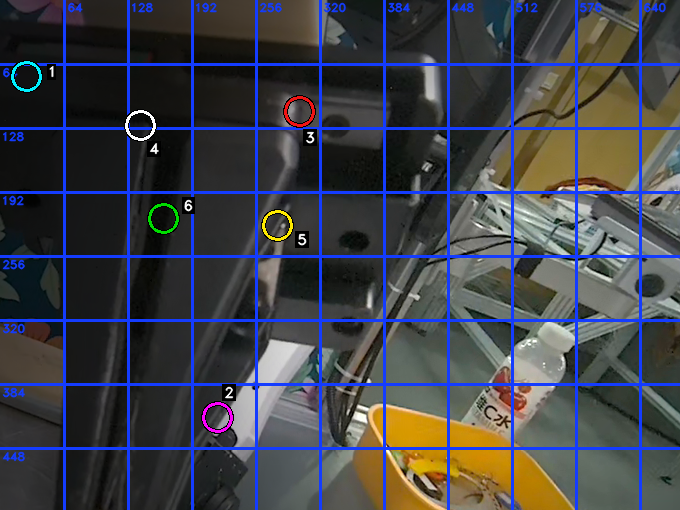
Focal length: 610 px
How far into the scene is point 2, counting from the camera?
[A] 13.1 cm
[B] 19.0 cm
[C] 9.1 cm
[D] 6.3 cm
[A] 13.1 cm
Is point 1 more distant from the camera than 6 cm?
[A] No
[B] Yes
[B] Yes
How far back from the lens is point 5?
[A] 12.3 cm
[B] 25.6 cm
[A] 12.3 cm
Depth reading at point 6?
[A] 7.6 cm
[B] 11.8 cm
[B] 11.8 cm
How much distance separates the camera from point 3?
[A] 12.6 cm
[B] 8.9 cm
[A] 12.6 cm
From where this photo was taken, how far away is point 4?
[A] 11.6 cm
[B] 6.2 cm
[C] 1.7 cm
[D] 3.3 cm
[A] 11.6 cm
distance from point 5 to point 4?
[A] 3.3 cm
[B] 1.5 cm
[A] 3.3 cm
